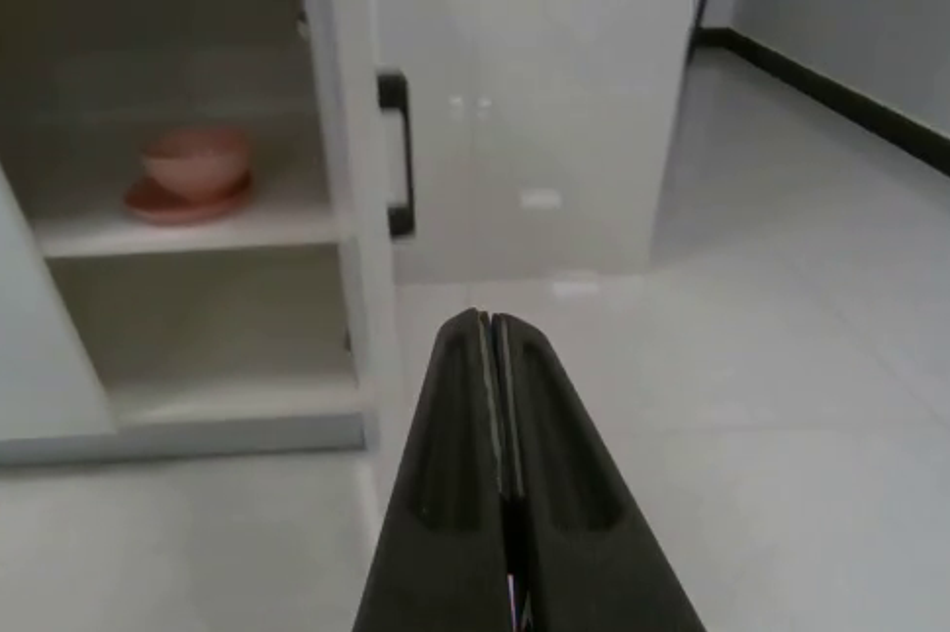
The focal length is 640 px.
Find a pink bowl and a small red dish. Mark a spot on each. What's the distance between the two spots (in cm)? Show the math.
Pink bowl: at (194, 177), depth ≈ 82.6 cm
Small red dish: at (159, 206), depth ≈ 84.8 cm
Offset in the image plane ≈ 6.4 cm
Depth offset = 84.8 - 82.6 = 2.2 cm
Total distance = √(offset in the image plane² + depth offset²) = √(6.4² + 2.2²) = 6.8 cm
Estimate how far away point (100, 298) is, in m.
1.238
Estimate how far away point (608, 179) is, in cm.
136.4
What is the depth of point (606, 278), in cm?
148.6
